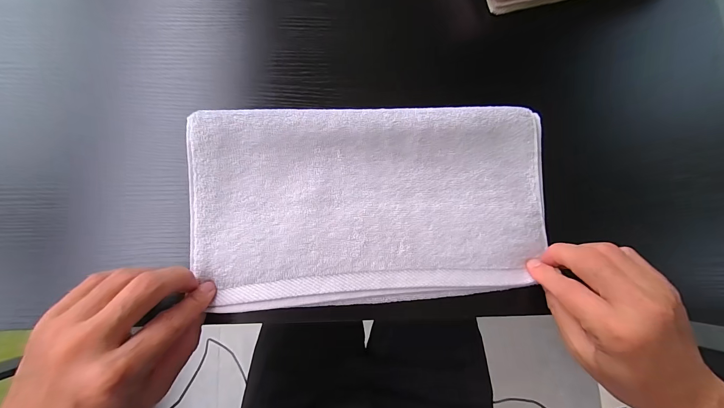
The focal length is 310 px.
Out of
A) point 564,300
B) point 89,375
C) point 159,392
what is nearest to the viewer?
point 89,375

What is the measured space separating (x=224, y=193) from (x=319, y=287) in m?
0.121

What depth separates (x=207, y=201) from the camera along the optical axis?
27.5 cm

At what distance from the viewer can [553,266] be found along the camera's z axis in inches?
11.00

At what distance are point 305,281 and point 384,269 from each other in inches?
2.77

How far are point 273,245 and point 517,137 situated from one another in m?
0.255

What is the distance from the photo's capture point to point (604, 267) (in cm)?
23.7

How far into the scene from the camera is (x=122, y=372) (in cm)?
18.6

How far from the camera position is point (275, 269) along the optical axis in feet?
0.876

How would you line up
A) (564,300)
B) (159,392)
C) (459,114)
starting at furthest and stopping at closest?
(459,114) → (564,300) → (159,392)

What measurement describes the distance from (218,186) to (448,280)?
225 millimetres

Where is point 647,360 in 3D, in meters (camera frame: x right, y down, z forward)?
(0.195, 0.107, 0.210)

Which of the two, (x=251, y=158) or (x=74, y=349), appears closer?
(x=74, y=349)

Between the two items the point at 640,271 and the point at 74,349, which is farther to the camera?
the point at 640,271

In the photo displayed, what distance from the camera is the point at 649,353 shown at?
8.18 inches

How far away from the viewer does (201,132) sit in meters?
0.276

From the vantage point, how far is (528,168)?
0.999ft

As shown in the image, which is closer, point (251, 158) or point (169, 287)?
point (169, 287)

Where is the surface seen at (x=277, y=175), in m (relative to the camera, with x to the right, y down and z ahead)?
(-0.078, -0.026, 0.285)

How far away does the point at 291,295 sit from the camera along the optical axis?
0.870 ft

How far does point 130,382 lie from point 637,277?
1.189 feet

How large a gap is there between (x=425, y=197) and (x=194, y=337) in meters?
0.231

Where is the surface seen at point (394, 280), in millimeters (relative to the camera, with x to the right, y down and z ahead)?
(29, 69, 275)
